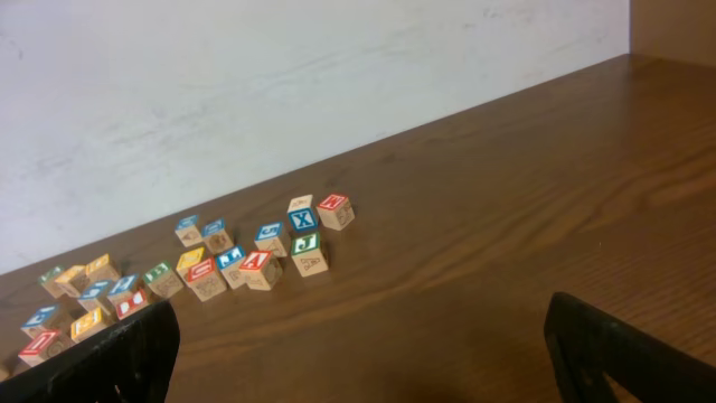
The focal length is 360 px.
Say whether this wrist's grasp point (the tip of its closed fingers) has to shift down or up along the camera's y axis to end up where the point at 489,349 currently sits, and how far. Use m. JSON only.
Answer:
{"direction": "down", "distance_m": 0.071}

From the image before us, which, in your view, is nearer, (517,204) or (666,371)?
(666,371)

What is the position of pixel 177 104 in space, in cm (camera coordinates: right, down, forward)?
(-26.9, -14.5, 54.9)

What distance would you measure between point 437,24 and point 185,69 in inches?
15.20

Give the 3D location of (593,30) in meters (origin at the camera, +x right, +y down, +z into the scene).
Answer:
(0.401, -0.283, 0.602)

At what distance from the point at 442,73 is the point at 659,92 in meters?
0.29

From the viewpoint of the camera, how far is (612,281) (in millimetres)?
271

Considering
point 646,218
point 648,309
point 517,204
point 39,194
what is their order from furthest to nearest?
1. point 39,194
2. point 517,204
3. point 646,218
4. point 648,309

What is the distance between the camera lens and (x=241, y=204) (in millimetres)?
579

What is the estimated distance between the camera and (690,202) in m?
0.31

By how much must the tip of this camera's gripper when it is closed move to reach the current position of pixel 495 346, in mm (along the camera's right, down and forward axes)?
(100, 69, 161)

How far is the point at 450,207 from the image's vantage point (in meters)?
0.41

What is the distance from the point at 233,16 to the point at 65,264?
18.88 inches

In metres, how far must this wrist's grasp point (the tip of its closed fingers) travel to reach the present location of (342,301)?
0.25

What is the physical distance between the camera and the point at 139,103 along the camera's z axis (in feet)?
1.77

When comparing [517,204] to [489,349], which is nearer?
[489,349]

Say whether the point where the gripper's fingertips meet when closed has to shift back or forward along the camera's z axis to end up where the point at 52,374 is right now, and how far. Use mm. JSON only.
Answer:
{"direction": "back", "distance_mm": 34}

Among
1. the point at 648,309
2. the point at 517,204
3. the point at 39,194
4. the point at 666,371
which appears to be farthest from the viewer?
the point at 39,194

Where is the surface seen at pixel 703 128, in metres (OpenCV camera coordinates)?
(0.380, -0.078, 0.392)

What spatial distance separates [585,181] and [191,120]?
539 mm

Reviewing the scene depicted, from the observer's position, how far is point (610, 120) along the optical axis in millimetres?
462

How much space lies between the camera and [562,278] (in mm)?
287

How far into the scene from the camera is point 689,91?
0.46m

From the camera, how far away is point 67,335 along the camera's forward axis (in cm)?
38.6

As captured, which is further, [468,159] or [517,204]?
[468,159]

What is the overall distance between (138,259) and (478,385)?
495 mm

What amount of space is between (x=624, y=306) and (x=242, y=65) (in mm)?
534
